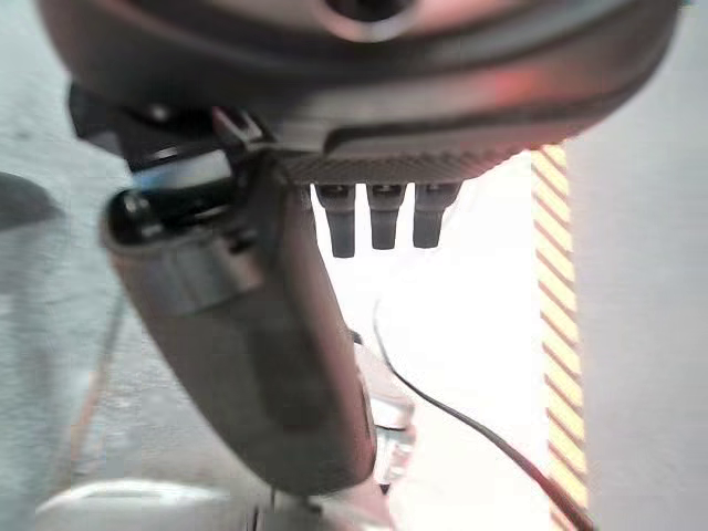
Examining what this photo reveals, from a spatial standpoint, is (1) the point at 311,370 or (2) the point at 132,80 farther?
(1) the point at 311,370

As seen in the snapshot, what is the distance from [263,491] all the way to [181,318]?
0.105 metres

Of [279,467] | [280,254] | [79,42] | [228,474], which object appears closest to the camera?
[79,42]

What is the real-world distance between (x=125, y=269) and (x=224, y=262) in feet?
0.058

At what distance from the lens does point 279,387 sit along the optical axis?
8.1 centimetres

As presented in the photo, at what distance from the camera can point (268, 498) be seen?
133 mm

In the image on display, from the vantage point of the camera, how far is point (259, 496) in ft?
0.441

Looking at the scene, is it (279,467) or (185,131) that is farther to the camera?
(279,467)

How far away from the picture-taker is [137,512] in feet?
0.453

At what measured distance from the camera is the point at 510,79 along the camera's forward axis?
4.7 centimetres

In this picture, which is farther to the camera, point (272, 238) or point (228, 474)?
point (228, 474)

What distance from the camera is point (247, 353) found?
0.073 meters

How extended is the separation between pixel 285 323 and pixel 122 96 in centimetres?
4.7

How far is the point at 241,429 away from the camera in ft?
0.293

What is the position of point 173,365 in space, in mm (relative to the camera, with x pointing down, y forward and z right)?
(20, 74, -40)

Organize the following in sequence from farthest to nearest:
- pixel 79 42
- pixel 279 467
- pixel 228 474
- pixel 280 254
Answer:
pixel 228 474 > pixel 279 467 > pixel 280 254 > pixel 79 42

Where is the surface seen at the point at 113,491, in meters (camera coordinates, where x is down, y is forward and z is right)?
(0.094, 0.145, -0.105)

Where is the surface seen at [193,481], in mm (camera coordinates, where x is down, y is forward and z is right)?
(89, 146, -70)

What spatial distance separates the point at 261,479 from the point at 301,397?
45mm

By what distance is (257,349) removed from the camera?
0.239 feet

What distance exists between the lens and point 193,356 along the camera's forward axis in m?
0.072

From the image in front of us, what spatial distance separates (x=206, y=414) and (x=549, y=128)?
0.097 m

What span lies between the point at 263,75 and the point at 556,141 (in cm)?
5.2
